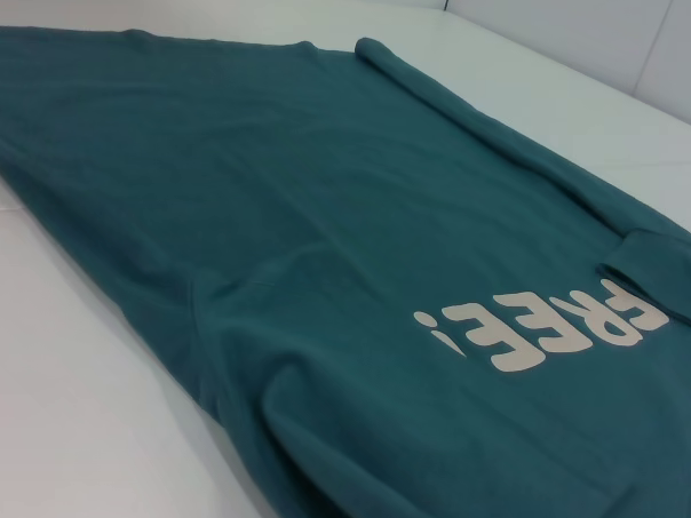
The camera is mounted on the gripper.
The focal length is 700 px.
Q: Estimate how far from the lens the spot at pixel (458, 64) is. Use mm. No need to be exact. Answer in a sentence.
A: The z-distance from the camera to the spot at pixel (458, 64) is 898 mm.
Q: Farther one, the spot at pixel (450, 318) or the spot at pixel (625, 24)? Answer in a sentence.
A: Comparing the spot at pixel (450, 318) with the spot at pixel (625, 24), the object at greater depth is the spot at pixel (625, 24).
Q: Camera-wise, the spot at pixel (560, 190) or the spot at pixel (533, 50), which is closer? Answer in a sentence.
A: Checking the spot at pixel (560, 190) against the spot at pixel (533, 50), the one with less depth is the spot at pixel (560, 190).
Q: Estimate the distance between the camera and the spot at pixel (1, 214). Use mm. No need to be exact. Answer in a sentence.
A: From the look of it, the spot at pixel (1, 214) is 363 mm from the camera.
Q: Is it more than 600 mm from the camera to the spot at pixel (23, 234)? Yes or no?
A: no
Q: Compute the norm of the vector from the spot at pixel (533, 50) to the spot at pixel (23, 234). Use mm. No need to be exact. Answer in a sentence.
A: The distance of the spot at pixel (533, 50) from the spot at pixel (23, 234) is about 919 mm.
